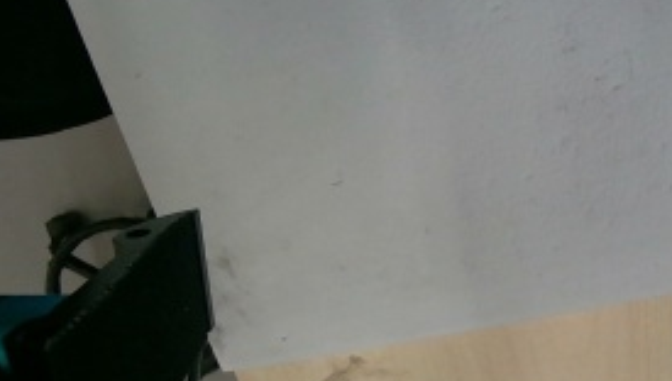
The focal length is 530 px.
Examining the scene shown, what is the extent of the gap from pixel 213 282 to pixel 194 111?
0.096 m

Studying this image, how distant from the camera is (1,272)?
110.7cm

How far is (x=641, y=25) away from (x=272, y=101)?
178 millimetres

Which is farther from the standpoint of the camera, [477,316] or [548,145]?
[477,316]

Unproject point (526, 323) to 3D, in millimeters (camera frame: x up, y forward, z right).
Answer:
(-81, 312, 116)

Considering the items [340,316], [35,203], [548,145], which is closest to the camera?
[548,145]

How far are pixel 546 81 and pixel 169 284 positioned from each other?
212mm

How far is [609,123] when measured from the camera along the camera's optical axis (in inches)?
9.76

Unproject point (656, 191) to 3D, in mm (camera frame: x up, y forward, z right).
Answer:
(-1, 256, 164)

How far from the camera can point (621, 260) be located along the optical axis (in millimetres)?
271

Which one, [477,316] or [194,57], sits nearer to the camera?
[194,57]

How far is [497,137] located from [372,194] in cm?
6.9

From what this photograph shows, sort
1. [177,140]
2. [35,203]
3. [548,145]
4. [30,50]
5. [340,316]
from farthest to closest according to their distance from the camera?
[35,203] → [30,50] → [340,316] → [177,140] → [548,145]

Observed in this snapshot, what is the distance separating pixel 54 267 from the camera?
3.077 feet

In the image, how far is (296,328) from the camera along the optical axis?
1.012 ft

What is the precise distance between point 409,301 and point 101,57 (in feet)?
0.656

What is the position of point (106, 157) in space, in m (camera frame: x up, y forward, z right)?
(0.059, 0.996, -0.406)

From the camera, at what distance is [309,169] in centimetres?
27.5

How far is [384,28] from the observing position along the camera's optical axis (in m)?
0.247

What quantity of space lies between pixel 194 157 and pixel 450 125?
13.1 cm

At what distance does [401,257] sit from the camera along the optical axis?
0.285 metres

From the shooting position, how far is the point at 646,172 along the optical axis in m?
0.253

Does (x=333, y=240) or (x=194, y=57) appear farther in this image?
(x=333, y=240)
